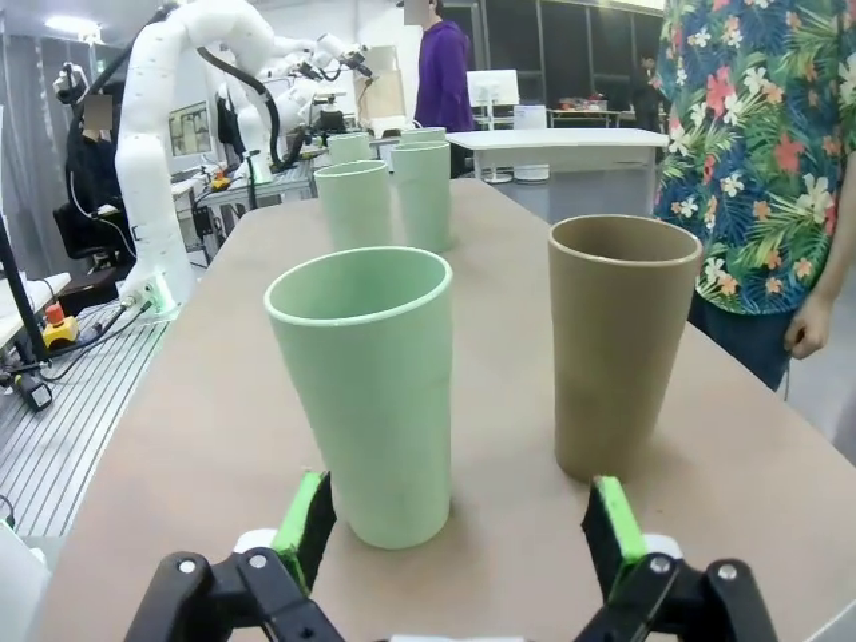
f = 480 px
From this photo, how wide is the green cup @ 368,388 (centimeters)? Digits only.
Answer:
7.3
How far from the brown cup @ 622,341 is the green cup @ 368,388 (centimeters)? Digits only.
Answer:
13.3
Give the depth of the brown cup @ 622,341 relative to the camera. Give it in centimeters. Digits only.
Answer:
23.6
